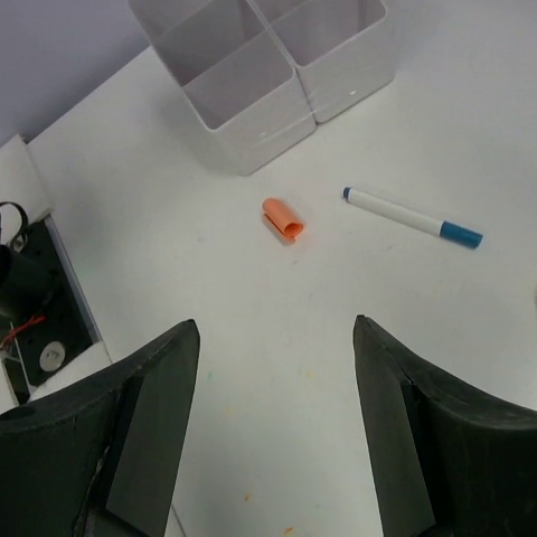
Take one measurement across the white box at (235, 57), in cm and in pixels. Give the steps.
Physical span ≈ 9.2 cm
Endpoints: (183, 91), (272, 35)
Apparent span = √((272 - 183)² + (91 - 35)²) = 105 px
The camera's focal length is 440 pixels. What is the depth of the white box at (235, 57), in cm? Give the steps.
Distance from the camera = focal length · physical span / apparent span = 440 · 9.2 / 105 = 38.6 cm
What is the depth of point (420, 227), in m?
0.355
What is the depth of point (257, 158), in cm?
42.4
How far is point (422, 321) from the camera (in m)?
0.327
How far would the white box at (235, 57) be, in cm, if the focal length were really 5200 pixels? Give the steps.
Distance from the camera = focal length · physical span / apparent span = 5200 · 9.2 / 105 = 455.6 cm
